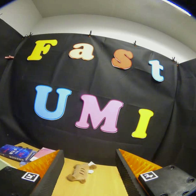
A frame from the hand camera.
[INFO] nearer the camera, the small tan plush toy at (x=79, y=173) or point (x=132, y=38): The small tan plush toy at (x=79, y=173)
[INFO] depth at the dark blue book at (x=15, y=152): 19 inches
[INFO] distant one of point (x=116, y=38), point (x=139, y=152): Point (x=116, y=38)
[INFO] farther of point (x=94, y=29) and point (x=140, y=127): Point (x=94, y=29)
